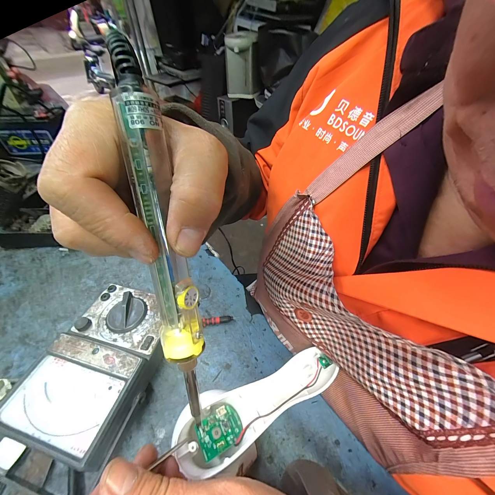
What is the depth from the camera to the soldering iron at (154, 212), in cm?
12.3
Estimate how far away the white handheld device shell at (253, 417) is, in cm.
21.1
